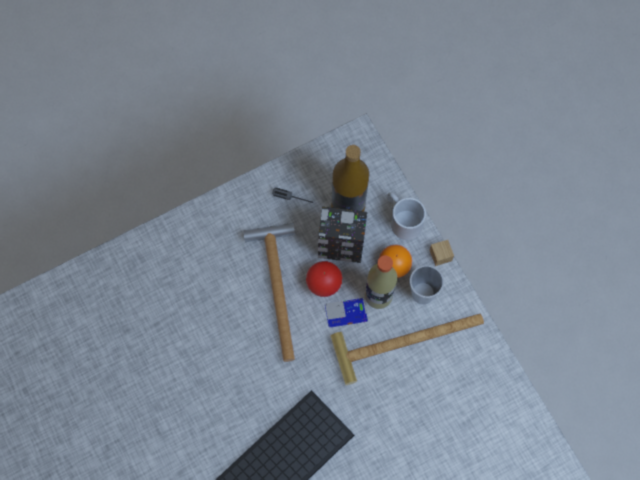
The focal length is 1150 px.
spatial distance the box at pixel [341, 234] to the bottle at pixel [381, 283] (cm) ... 14
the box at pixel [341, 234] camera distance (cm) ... 237
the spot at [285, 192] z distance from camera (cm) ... 254
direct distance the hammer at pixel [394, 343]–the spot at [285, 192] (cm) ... 41
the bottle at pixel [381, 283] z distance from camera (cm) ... 232
